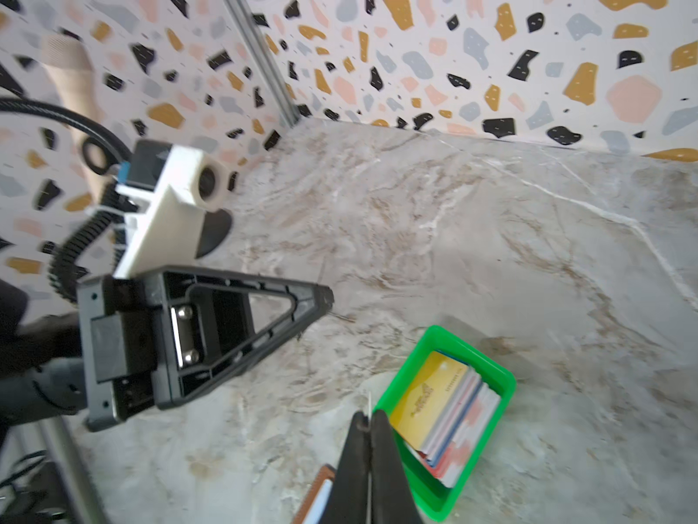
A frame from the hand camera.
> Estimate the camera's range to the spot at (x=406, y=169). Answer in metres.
About 0.523 m
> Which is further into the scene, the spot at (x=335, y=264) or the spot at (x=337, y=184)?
The spot at (x=337, y=184)
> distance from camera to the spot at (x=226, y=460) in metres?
About 0.355 m
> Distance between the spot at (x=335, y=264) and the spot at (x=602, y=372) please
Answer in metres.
About 0.342 m
